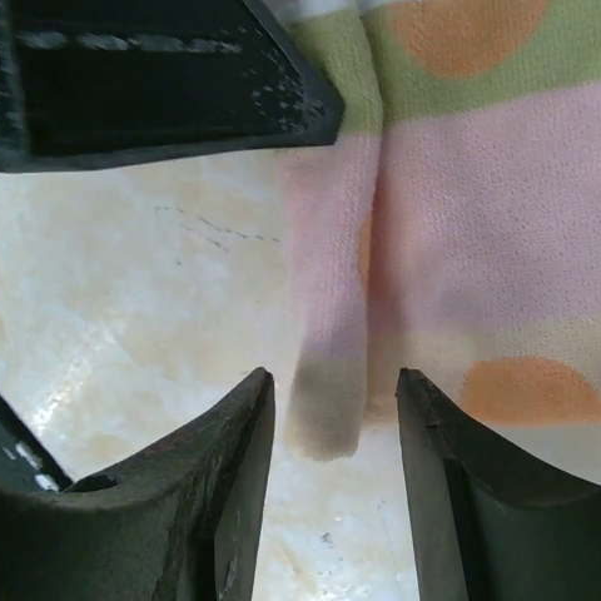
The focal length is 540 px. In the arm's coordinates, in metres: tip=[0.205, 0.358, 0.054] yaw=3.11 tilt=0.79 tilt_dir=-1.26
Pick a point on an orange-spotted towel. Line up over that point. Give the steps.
Orange-spotted towel: at (586, 224)
Going straight down, the gripper lands at: (355, 366)
Gap right in the image ≈ 0.063 m
Gap up in the image ≈ 0.042 m
Image right, in the arm's axes = (cos(yaw), sin(yaw)) = (cos(3.11), sin(3.11)) = (-1.000, 0.032)
Image up, in the arm's axes = (-sin(yaw), cos(yaw)) = (-0.032, -1.000)
Move = gap right × image right + gap up × image up = 0.063 × (-1.000, 0.032) + 0.042 × (-0.032, -1.000) = (-0.064, -0.040) m
Target = tip + move = (0.205, 0.358) + (-0.064, -0.040) = (0.141, 0.318) m
Distance to move = √((-0.064)² + (-0.040)²) = 0.075 m
Lined up already (within 0.02 m)? 0.075 ≥ 0.02, so no
